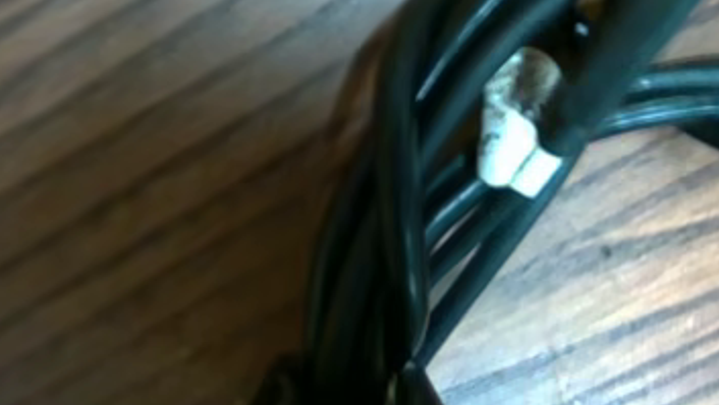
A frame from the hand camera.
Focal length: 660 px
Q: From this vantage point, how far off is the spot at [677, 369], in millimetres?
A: approximately 110 millimetres
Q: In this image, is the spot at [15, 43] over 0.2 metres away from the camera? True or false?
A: false
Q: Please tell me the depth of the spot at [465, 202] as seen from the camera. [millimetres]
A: approximately 93 millimetres
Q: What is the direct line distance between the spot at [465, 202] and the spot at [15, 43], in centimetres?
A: approximately 6.7 centimetres
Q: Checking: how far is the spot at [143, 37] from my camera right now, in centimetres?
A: approximately 9.2 centimetres
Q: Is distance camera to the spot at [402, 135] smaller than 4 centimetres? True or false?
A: false
